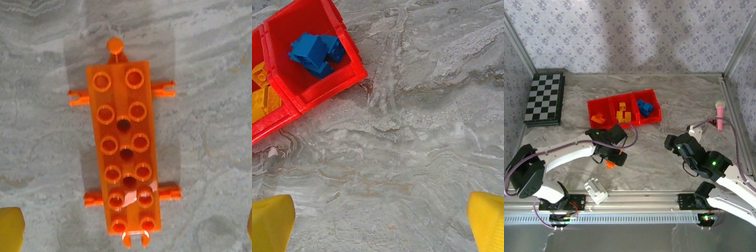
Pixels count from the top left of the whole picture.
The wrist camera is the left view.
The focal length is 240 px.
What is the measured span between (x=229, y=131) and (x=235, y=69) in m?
0.036

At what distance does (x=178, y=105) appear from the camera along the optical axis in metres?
0.140

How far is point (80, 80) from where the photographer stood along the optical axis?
13.9cm

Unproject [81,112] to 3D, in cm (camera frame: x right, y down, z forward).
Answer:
(-2.6, -0.8, 14.3)

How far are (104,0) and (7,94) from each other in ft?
0.254

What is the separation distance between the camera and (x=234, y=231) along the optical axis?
156 millimetres

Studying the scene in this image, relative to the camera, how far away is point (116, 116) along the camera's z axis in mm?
124

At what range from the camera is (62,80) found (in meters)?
0.139

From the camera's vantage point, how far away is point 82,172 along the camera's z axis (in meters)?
0.150

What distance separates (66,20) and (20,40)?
28 mm

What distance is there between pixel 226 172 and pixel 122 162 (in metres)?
0.068

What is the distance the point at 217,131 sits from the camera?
5.60 inches

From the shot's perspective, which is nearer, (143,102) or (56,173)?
(143,102)

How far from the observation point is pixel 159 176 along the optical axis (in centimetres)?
14.9

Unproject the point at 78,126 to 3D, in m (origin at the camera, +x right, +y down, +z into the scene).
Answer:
(-0.028, 0.000, 0.144)

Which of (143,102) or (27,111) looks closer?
(143,102)

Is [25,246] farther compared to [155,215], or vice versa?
[25,246]
